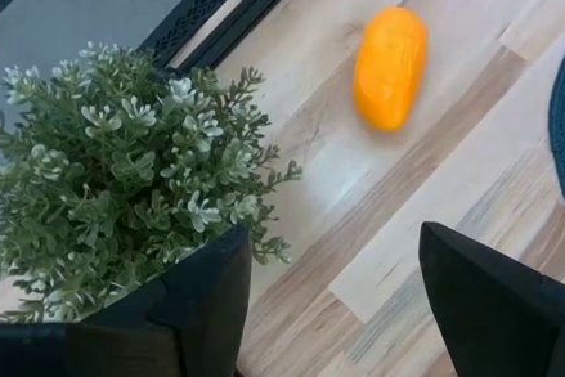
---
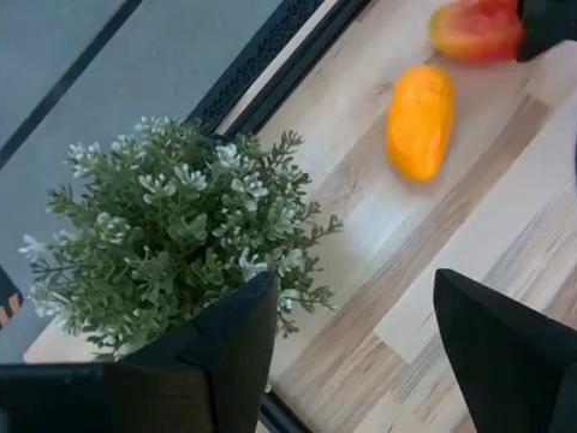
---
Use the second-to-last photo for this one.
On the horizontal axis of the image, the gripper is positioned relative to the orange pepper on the left.
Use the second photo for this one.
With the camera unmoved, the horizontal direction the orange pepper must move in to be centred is left.
